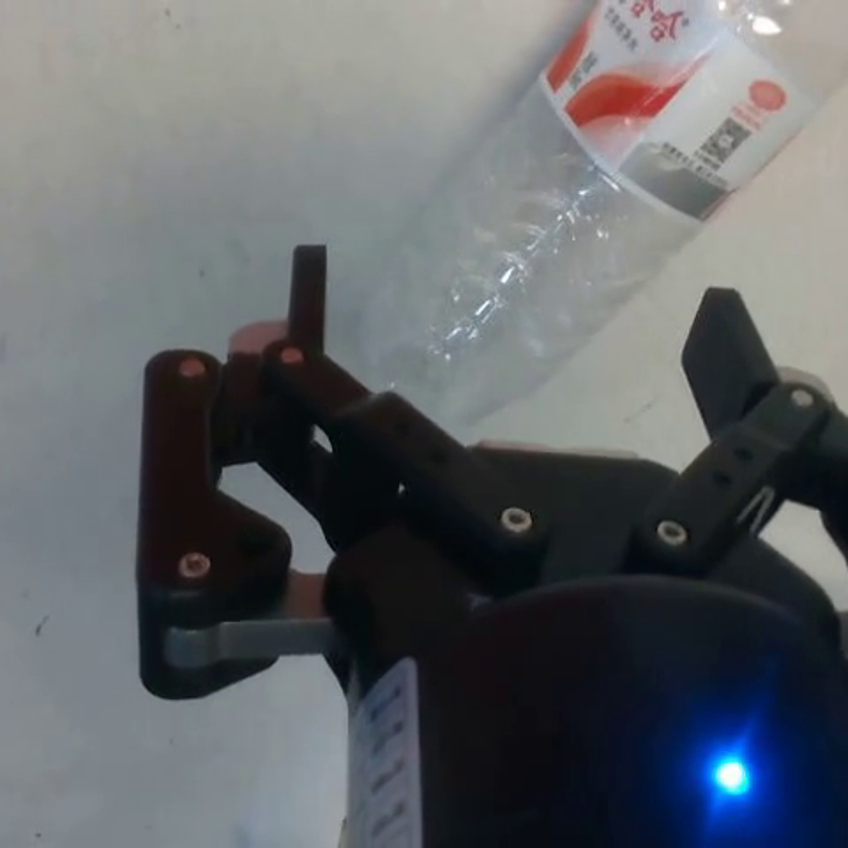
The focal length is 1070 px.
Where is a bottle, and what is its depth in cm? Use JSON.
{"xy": [670, 101], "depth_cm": 29.7}
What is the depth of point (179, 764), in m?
0.619
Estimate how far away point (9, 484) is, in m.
0.452
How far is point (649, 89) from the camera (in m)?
0.299
